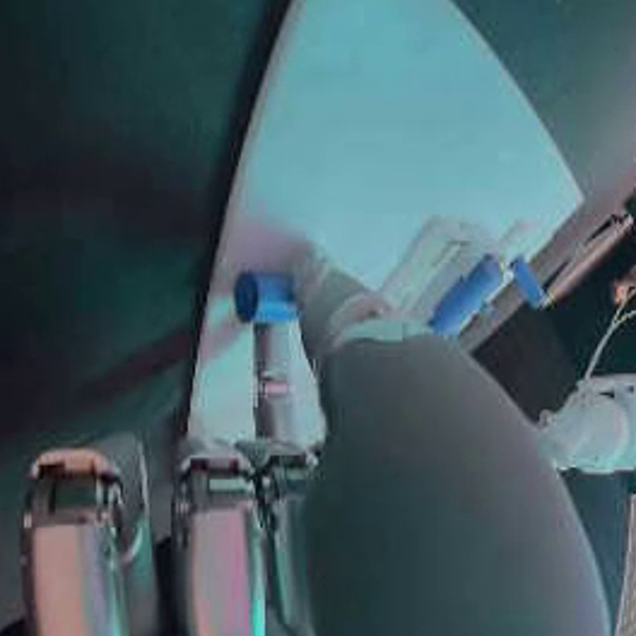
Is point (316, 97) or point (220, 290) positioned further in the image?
point (220, 290)

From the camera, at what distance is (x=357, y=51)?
0.253 feet

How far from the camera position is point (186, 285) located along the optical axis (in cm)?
10.6

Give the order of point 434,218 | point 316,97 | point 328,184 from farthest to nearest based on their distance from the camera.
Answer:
point 434,218
point 328,184
point 316,97

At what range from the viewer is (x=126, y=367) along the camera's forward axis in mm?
111

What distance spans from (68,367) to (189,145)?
2.83 inches

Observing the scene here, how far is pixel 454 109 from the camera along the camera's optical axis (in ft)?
0.356

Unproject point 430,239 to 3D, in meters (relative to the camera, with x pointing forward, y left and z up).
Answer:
(0.164, -0.058, 0.034)

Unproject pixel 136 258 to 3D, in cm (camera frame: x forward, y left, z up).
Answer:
(8.6, 5.2, 1.5)

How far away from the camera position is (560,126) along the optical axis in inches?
6.02

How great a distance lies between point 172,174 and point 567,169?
0.878ft

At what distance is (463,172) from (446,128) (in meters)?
0.033

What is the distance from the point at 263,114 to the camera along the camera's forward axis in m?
0.078

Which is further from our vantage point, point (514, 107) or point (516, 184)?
point (516, 184)

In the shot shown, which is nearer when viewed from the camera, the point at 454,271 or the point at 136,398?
the point at 136,398

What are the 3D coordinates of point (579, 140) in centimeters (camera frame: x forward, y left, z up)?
(18.1, -18.3, 11.4)

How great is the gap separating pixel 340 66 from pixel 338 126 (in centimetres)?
1.6

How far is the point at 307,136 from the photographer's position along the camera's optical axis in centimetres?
8.9

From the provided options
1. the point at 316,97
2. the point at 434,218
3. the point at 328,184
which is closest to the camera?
the point at 316,97

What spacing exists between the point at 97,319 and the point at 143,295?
1.6cm

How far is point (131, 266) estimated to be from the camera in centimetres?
8.6

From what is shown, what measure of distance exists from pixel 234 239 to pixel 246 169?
2.1 cm

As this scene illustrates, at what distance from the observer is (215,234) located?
0.099 m
